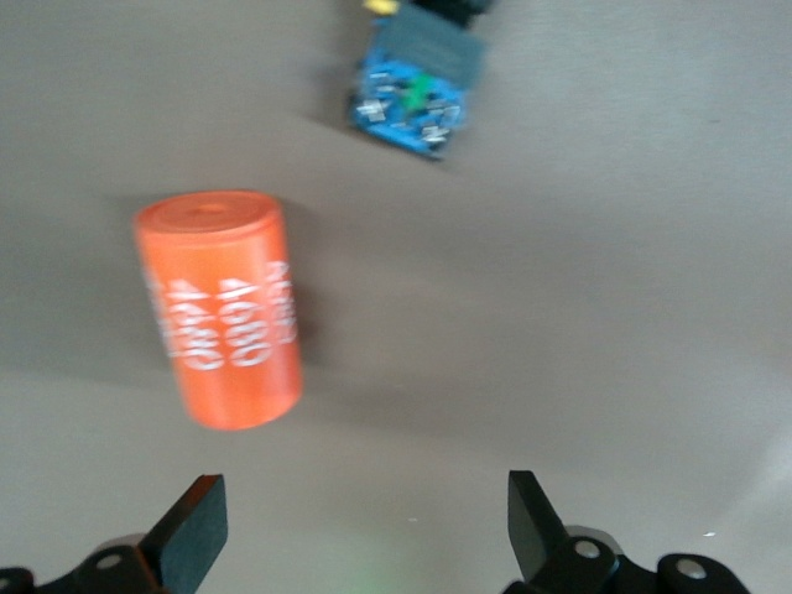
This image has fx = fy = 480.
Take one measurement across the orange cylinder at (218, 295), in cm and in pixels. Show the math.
Real size ≈ 9.1 cm
Edges: (204, 191), (238, 428)
Size in the image = √((238 − 204)² + (428 − 191)²) = 239 px
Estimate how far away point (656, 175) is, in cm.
21.2
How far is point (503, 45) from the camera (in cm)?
17.5
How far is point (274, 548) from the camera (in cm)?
28.2
